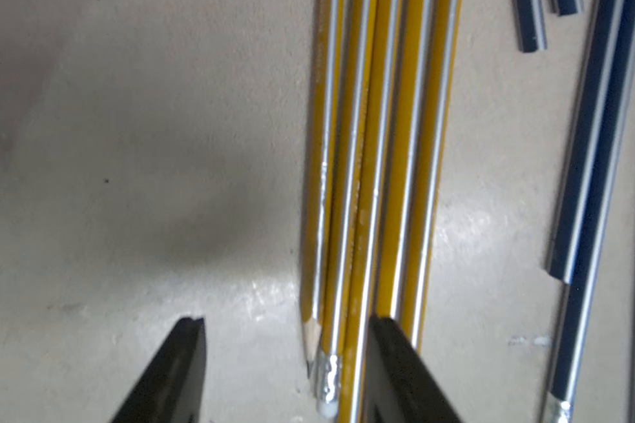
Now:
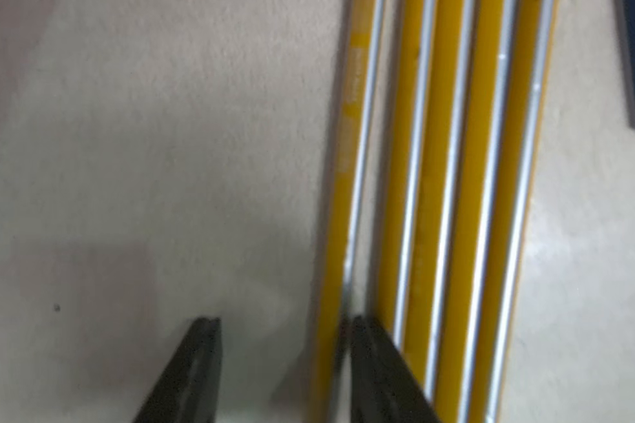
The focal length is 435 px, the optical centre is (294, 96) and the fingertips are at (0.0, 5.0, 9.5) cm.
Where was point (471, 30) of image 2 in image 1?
out of view
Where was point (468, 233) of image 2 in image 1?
[406, 125]
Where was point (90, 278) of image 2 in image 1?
[132, 158]
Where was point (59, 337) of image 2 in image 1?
[107, 203]
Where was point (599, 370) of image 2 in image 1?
[501, 226]
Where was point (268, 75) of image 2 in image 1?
[265, 7]
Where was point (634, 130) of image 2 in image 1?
[521, 51]
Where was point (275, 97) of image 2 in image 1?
[271, 23]
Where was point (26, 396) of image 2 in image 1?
[80, 250]
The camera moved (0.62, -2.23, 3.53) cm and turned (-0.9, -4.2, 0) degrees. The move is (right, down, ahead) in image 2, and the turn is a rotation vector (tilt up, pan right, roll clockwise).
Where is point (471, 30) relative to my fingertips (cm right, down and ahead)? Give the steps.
Same point in image 1: out of view, so can't triangulate
Depth: about 9.1 cm
Right of the camera = (x - centre x) * depth / focal length = (471 - 294) * 9.1 / 435 = 3.7 cm
Down from the camera = (y - centre y) * depth / focal length = (30 - 96) * 9.1 / 435 = -1.4 cm
Offset = (right, down, depth) - fingertips = (3.7, -1.4, 9.1) - (0.0, 5.0, 9.5) = (3.7, -6.4, -0.4) cm
If I closed now, would that point be between the fingertips? no
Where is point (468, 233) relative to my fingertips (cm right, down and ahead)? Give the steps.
Same point in image 1: (406, 125)
Lens distortion: small
Corrected for the turn = (406, 125) rotated by (0.9, 4.2, 0) degrees = (441, 119)
Shift in y = 119 - 233 = -114 px
Pixels from centre = 119 - 96 = 23 px
Depth = (focal length * move down - pixels from centre * move ahead) / shift = (435 * (-2.23) - 23 * 3.53) / (-114) = (-970.05 - 81.19) / (-114) = -1051.24 / (-114) = 9.2 cm
Right of the camera: about 3.7 cm
Down from the camera: about 2.7 cm
Offset = (right, down, depth) - fingertips = (3.7, 2.7, 9.2) - (0.0, 5.0, 9.5) = (3.7, -2.3, -0.3) cm
If I closed now, would that point be between the fingertips? no
